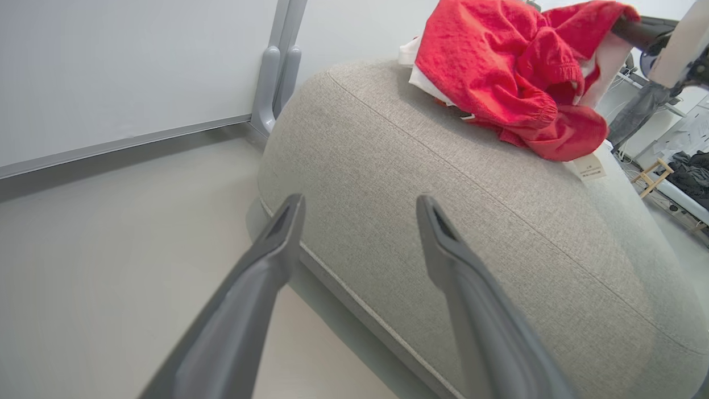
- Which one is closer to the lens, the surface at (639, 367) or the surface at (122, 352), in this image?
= surface at (639, 367)
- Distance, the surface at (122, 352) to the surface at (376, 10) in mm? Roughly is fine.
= 866
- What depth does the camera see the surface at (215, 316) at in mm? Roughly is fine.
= 63
